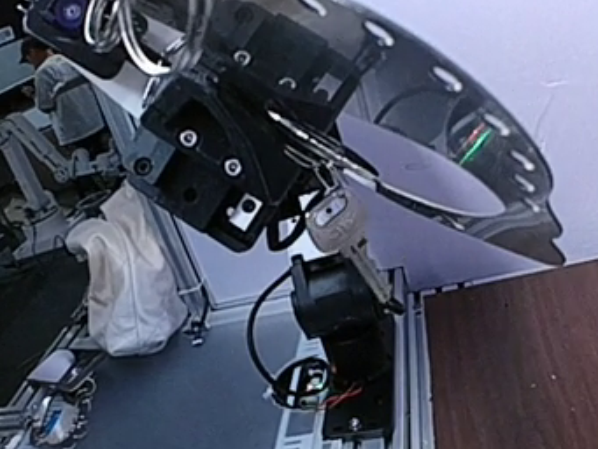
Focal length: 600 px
Query: Quick one: depth of pixel column 488, row 407? Tell me briefly.
Result: Estimated at 20.4 inches.
Query: How far is pixel column 111, row 325 from me, looking through this camera? Answer in a sentence.
Result: That's 30.0 inches.
Query: So how far away from us is pixel column 588, row 204 in this picture? Tell me briefly.
Result: Close to 28.8 inches.
Query: In terms of distance from the camera, does pixel column 427, row 263 exceed pixel column 4, row 362? True or false?
Result: false
Query: How long would a straight line from pixel column 4, row 362 to pixel column 427, row 263 be? Tell me briefly.
Result: 100.0 inches or so.
Query: What's the camera depth reading for pixel column 469, row 334? Answer in a sentence.
Result: Its depth is about 24.8 inches.
